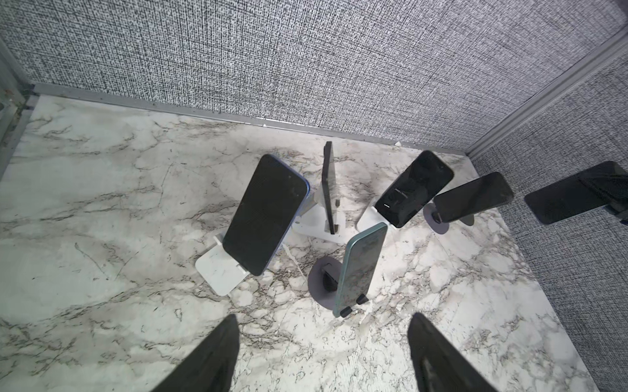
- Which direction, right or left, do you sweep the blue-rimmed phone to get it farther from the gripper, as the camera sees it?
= left
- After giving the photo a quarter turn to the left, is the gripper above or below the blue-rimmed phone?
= above
